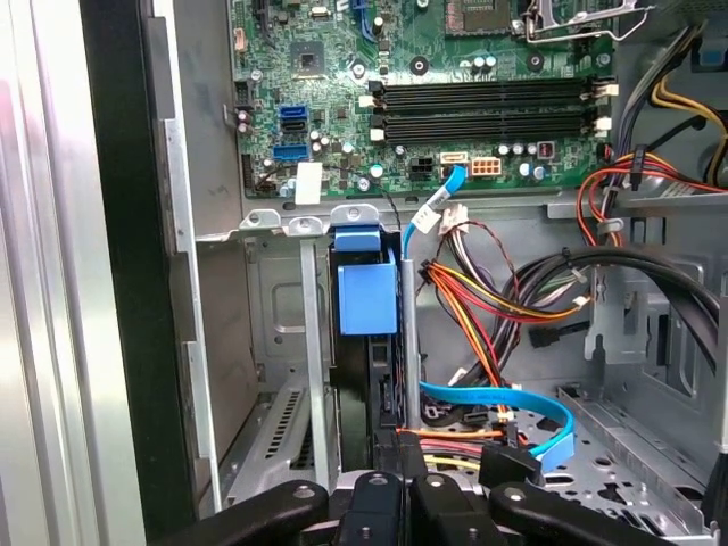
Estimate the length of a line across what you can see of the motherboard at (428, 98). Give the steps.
True size ≈ 23.7 cm
Edges: (237, 98), (609, 98)
Size in pixels = 609 - 237 = 372 px
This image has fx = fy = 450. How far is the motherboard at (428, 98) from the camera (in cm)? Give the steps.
Distance = focal length * true size / size in pixels = 450 * 23.7 / 372 = 28.7 cm
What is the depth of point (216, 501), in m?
0.170
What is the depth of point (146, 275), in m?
0.152
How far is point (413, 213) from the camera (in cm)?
31.5
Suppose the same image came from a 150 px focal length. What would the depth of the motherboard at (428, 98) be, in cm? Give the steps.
Distance = focal length * true size / size in pixels = 150 * 23.7 / 372 = 9.6 cm
